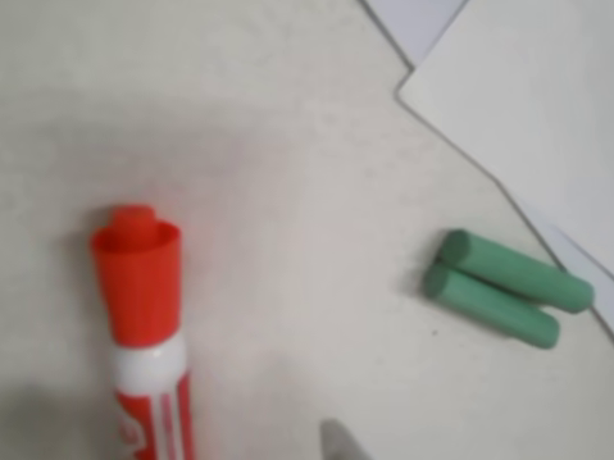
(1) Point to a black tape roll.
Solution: I don't see a black tape roll.
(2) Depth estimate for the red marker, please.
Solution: I'd estimate 4.1 inches.
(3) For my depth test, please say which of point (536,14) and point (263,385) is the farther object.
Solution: The more distant is point (263,385).
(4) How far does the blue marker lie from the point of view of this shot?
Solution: I don't see a blue marker.
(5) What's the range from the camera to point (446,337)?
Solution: 5.7 inches, roughly.
